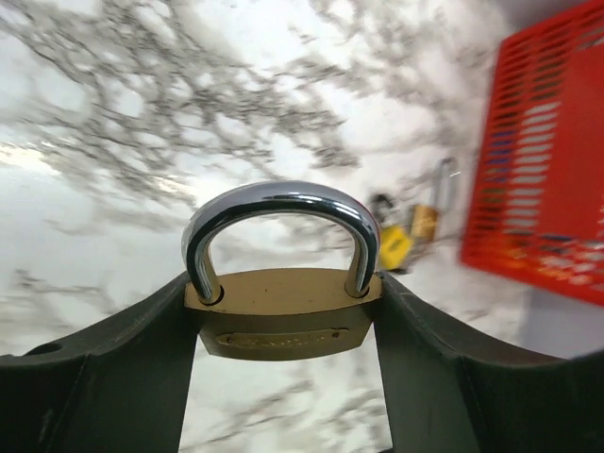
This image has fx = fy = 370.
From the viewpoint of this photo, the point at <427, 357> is 76 mm away.
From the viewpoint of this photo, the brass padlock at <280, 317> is 119 mm away.
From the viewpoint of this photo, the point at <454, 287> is 590 mm away.
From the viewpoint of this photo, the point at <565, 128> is 483 mm away.
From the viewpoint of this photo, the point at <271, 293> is 125 mm away.
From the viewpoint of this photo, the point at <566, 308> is 749 mm away.
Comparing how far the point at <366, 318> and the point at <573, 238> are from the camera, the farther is the point at <573, 238>.
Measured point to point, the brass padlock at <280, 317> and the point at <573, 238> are 479 mm apart.
